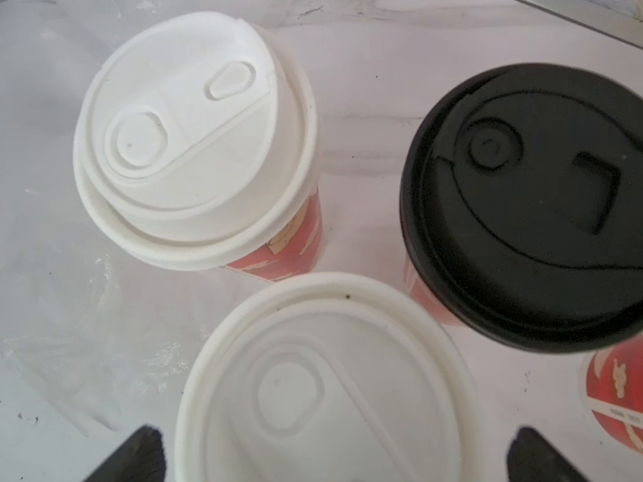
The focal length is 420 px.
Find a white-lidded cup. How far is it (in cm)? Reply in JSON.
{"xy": [198, 119], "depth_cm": 13.8}
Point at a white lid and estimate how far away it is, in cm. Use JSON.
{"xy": [328, 439], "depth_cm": 10.8}
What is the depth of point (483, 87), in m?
0.132
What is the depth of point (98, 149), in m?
0.140
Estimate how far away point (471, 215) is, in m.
0.121
